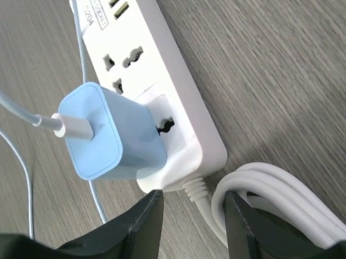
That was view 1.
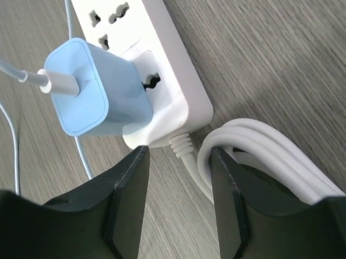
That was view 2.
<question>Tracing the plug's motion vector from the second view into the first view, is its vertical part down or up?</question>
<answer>Down.</answer>
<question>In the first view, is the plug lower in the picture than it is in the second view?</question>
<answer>Yes.</answer>
